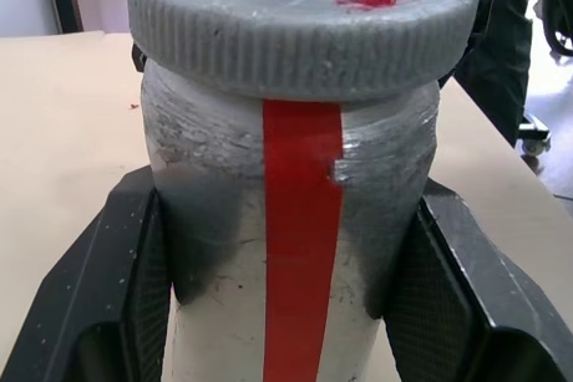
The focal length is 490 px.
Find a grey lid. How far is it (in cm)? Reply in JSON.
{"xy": [234, 8], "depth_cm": 5.7}
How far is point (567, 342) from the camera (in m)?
0.06
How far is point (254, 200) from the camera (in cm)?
6.4
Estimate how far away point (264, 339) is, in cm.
7.7
